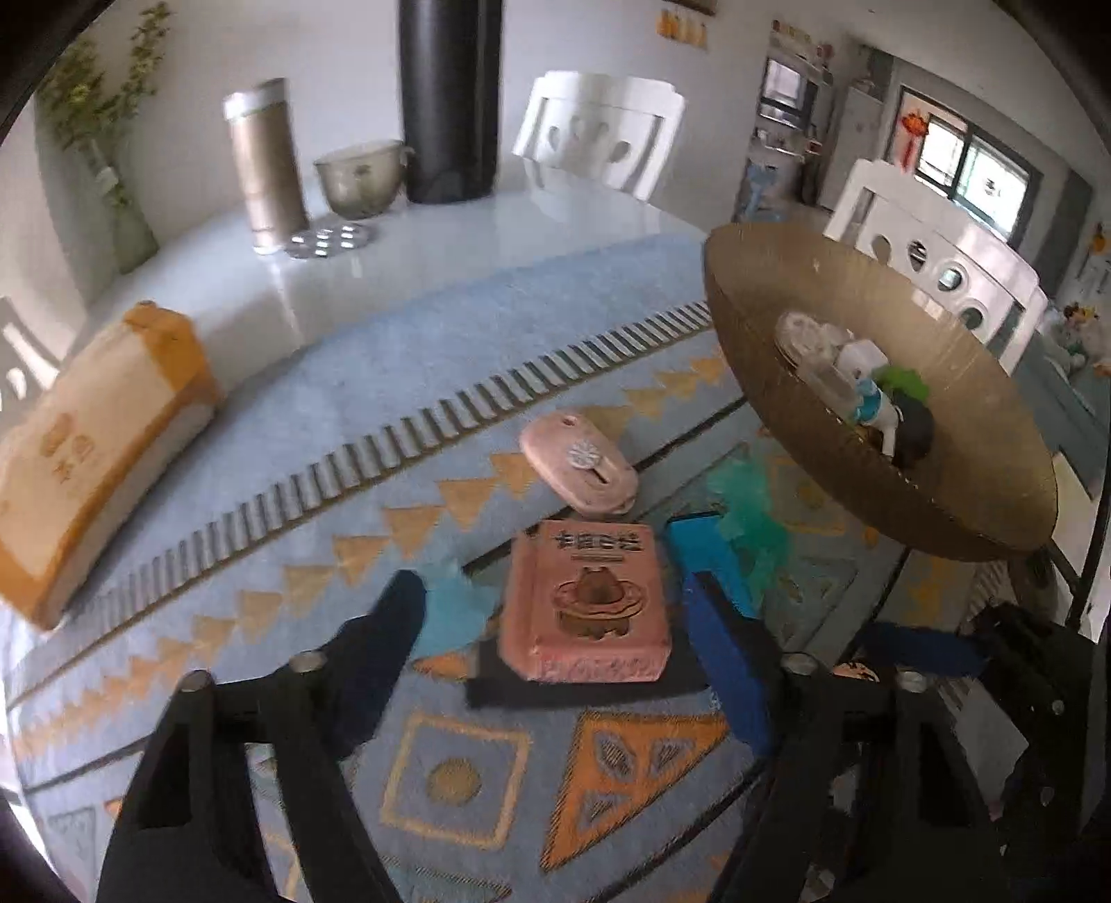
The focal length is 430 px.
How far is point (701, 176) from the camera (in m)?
1.134
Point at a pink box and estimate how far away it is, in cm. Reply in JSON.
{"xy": [584, 615], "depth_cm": 11.8}
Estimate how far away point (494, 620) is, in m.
0.143
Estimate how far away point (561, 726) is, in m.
0.123
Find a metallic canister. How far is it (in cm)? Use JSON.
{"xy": [271, 208], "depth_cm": 31.2}
